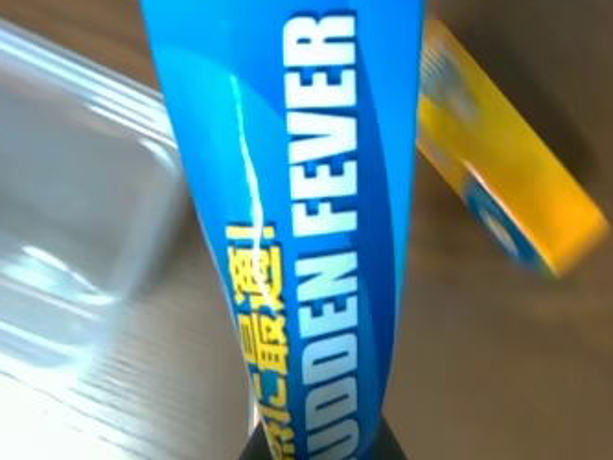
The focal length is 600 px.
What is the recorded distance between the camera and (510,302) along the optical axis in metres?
0.367

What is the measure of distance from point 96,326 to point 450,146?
0.739 feet

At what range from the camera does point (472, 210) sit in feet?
1.178

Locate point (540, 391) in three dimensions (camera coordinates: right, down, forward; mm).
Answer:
(147, 101, 368)

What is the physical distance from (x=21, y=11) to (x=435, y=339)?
0.311 metres

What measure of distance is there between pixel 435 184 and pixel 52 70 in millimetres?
235

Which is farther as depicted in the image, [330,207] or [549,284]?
[549,284]

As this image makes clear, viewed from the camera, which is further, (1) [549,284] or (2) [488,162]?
(1) [549,284]

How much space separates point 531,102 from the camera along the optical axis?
366 mm

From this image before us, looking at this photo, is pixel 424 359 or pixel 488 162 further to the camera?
pixel 424 359

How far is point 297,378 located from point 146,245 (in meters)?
0.307

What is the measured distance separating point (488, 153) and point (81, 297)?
24.3 centimetres

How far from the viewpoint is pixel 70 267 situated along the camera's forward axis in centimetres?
35.0

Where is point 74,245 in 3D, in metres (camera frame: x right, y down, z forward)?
(-0.134, 0.009, 0.350)

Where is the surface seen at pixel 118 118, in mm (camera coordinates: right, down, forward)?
(-109, -65, 351)

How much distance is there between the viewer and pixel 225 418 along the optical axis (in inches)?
14.08

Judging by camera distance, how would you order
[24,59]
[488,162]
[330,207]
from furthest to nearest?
[24,59]
[488,162]
[330,207]

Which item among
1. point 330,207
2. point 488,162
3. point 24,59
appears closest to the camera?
point 330,207

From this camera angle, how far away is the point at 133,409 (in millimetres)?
355

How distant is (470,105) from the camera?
12.05 inches

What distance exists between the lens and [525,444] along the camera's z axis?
14.49 inches

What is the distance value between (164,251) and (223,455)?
127mm

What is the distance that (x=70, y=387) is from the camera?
35.2cm
